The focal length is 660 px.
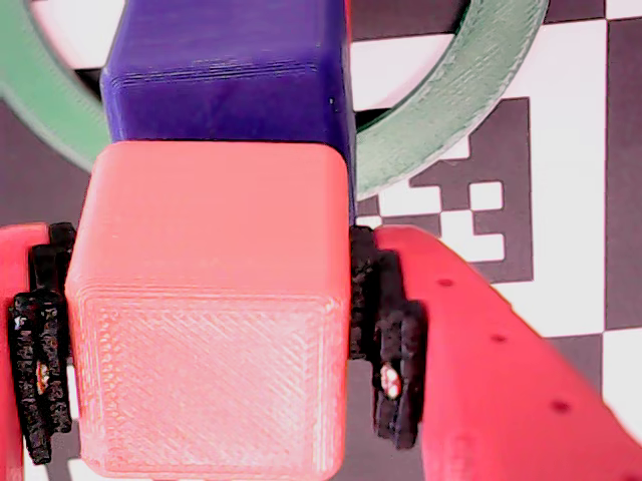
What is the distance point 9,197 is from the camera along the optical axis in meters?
0.140

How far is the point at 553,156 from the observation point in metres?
0.133

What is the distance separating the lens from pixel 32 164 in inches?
5.38

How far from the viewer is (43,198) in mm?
140

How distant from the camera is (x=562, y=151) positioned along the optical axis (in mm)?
133

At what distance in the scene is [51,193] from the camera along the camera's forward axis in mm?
139
